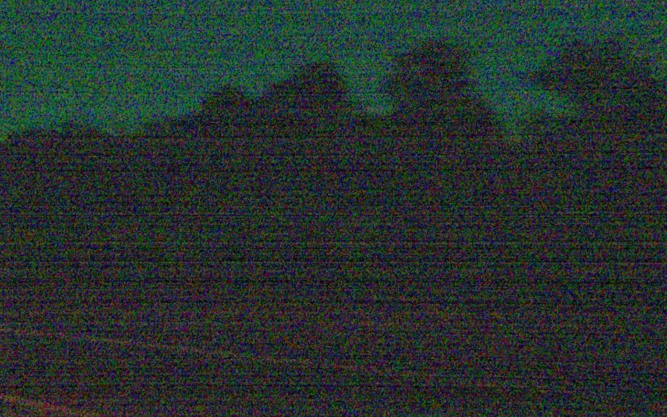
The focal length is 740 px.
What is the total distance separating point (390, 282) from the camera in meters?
10.9

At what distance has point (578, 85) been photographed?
71.0 metres

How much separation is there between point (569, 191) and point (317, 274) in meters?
43.2

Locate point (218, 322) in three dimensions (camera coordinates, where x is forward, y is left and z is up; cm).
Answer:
(1197, 188, -183)

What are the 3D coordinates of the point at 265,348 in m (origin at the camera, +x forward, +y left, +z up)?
(10.98, 1.02, -2.04)

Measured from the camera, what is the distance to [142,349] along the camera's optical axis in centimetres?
1078

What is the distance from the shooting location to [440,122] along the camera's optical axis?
78600mm

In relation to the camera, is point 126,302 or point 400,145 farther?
point 400,145

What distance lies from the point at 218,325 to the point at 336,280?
204 cm

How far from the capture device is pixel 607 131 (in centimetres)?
6989

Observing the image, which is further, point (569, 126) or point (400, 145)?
point (569, 126)

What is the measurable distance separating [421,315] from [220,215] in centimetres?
3231

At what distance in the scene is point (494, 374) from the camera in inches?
345

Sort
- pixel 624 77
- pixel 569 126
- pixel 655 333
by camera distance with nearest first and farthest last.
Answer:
1. pixel 655 333
2. pixel 624 77
3. pixel 569 126

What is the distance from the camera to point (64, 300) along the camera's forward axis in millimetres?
14247

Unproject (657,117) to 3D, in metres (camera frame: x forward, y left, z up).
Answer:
(74.20, -29.43, 8.09)

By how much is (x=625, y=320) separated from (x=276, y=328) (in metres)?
4.83

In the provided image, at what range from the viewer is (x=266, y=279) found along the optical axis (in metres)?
11.9

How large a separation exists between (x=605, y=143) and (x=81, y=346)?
62.9 metres

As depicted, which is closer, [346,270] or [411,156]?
[346,270]

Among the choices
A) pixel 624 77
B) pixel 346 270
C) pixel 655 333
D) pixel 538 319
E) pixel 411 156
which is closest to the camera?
pixel 655 333

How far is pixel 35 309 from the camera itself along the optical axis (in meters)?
14.7

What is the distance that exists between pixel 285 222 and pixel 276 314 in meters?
29.5
